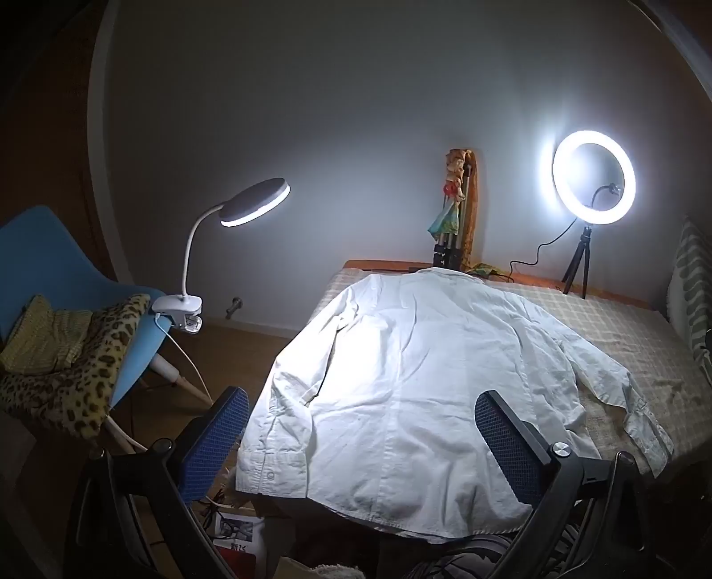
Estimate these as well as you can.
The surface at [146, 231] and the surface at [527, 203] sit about one hundred fifty-two centimetres from each other.
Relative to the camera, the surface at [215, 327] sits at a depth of one hundred twelve centimetres.
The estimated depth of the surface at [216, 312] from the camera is one hundred ten centimetres.
